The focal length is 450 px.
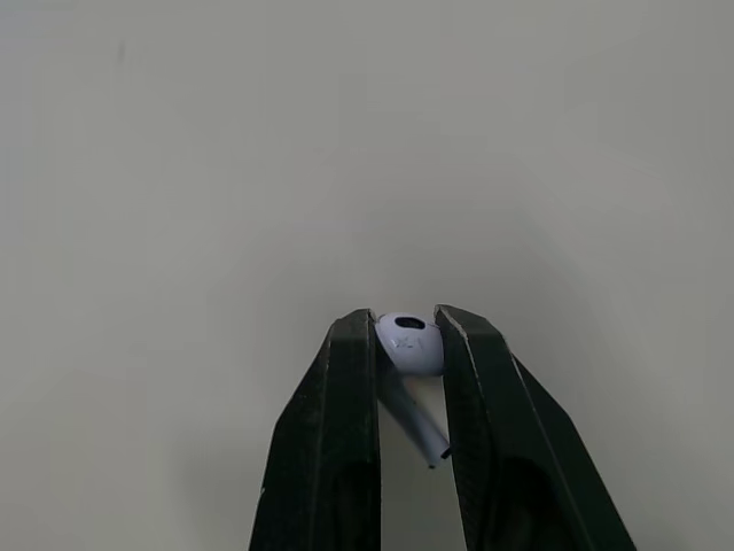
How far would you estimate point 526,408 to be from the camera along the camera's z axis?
0.065 metres

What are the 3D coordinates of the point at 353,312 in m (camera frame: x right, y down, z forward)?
(-0.003, 0.007, 0.087)

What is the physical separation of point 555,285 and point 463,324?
0.102ft

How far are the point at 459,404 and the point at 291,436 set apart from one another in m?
0.029

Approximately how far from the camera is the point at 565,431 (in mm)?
64

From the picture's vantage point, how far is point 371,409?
65mm

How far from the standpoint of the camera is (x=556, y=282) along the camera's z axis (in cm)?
10.1

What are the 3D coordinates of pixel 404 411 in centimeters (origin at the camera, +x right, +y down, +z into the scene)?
(0.7, 2.6, 8.9)

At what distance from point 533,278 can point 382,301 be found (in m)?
0.034

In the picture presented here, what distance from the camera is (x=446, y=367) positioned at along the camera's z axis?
87mm

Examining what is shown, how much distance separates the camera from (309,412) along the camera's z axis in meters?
0.067

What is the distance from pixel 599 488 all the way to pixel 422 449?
3.7 centimetres

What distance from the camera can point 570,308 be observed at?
10.0cm

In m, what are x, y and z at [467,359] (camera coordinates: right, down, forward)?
(0.016, 0.013, 0.074)

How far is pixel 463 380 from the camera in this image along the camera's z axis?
75 mm

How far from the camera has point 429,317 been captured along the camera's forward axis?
0.100 meters
